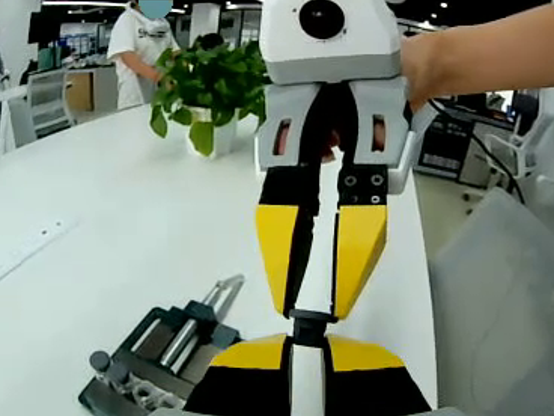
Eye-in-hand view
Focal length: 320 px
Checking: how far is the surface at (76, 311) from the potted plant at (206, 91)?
Roughly 55.7 cm in a straight line.
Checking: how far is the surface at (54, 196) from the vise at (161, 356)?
Roughly 49.9 cm in a straight line.
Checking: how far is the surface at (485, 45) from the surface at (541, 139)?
Roughly 260.4 cm in a straight line.
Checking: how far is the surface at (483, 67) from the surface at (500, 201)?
Roughly 23.8 cm in a straight line.
